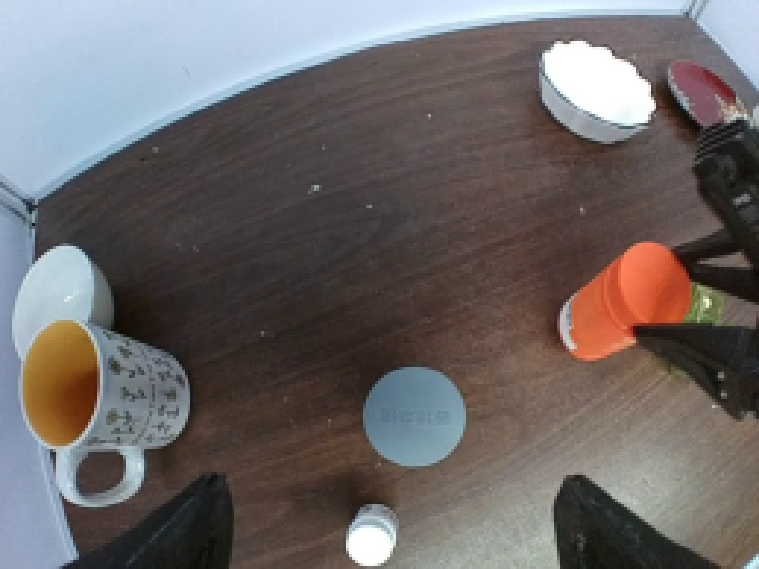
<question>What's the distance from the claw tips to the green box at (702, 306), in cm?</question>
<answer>roughly 32.6 cm</answer>
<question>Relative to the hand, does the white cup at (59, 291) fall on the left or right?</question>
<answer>left</answer>
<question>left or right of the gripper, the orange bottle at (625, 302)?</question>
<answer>right</answer>
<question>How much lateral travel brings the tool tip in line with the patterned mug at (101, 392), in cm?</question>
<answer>left by 17.1 cm</answer>
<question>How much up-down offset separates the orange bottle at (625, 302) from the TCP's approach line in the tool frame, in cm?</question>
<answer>up by 0.5 cm</answer>
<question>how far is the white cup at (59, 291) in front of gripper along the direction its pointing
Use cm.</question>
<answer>roughly 20.3 cm</answer>
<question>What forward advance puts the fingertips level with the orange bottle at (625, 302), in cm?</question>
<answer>roughly 11.1 cm</answer>
